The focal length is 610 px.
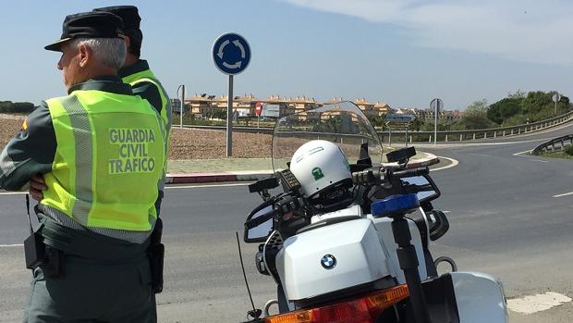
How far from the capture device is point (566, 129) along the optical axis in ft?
209

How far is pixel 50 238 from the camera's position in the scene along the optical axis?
212 cm

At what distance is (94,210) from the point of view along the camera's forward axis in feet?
6.96

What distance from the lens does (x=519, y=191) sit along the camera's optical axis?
13.2 m

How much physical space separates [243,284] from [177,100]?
40.9 metres

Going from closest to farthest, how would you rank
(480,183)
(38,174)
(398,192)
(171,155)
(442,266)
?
(38,174) → (398,192) → (442,266) → (480,183) → (171,155)

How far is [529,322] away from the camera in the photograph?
4.55 meters

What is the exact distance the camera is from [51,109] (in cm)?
207

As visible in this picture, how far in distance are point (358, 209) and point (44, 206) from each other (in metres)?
1.36

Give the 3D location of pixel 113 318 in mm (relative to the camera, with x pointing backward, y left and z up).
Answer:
(-2240, 632, -573)

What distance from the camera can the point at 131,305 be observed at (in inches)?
88.9

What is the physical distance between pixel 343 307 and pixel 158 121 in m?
0.99

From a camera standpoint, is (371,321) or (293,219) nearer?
(371,321)

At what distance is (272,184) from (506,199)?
958 centimetres

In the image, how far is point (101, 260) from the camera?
216 cm

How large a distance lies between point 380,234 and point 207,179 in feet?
37.7

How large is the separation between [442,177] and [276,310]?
42.2 feet

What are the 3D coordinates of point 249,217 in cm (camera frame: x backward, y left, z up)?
(-303, 18, -27)

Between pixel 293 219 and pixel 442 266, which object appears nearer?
pixel 293 219

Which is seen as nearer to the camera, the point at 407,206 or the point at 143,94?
the point at 407,206

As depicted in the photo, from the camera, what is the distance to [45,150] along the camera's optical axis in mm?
2062

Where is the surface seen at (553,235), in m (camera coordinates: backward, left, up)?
(-8.17, -3.55, -0.98)

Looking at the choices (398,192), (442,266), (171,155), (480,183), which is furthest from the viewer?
(171,155)
